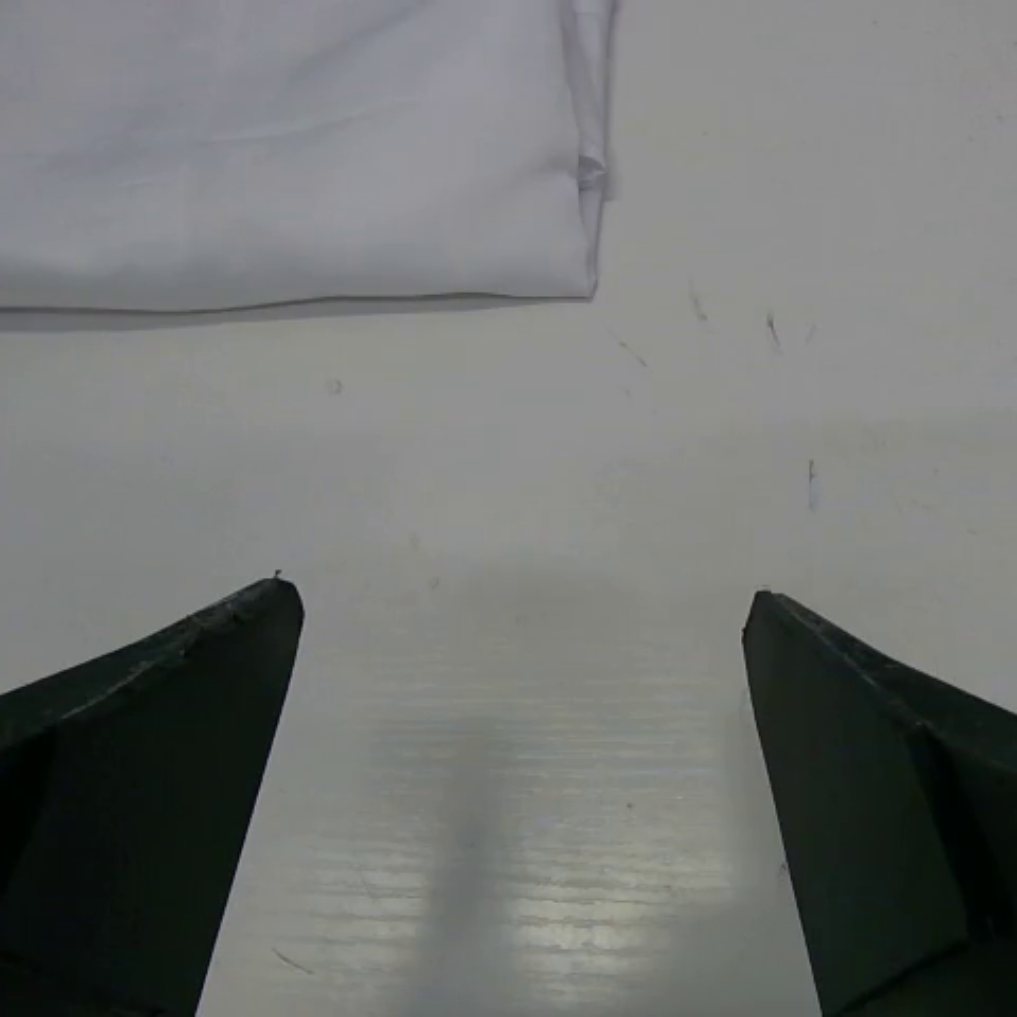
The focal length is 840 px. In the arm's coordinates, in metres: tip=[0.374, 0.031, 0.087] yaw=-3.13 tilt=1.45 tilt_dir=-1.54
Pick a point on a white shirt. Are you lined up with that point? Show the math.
White shirt: pixel (255, 149)
Going straight down, the gripper lands at: (557, 731)
Gap right in the image ≈ -0.103 m
Gap up in the image ≈ 0.194 m
Image right, in the arm's axes = (cos(yaw), sin(yaw)) = (cos(-3.13), sin(-3.13)) = (-1.000, -0.012)
Image up, in the arm's axes = (-sin(yaw), cos(yaw)) = (0.012, -1.000)
Move = gap right × image right + gap up × image up = -0.103 × (-1.000, -0.012) + 0.194 × (0.012, -1.000) = (0.105, -0.193) m
New position = tip + move = (0.374, 0.031) + (0.105, -0.193) = (0.479, -0.162) m
Length of the move = √(0.105² + (-0.193)²) = 0.220 m
Lined up (within 0.02 m)? 0.220 ≥ 0.02, so no
